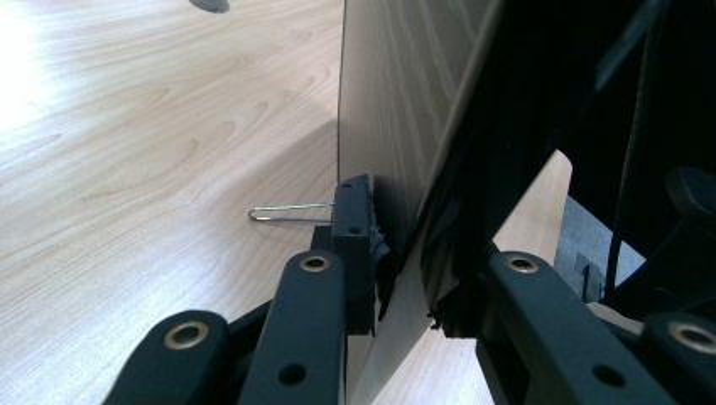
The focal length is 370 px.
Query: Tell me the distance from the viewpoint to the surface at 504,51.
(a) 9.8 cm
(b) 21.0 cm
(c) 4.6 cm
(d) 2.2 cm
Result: c
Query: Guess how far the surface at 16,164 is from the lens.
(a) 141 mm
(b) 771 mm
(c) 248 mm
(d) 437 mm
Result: c
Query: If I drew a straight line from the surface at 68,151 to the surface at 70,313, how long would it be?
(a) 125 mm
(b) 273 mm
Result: a
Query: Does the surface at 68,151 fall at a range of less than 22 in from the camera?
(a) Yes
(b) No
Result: a
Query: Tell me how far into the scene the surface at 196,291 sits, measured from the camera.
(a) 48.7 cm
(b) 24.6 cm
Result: b
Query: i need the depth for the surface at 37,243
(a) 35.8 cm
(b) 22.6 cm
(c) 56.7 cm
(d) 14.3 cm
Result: b
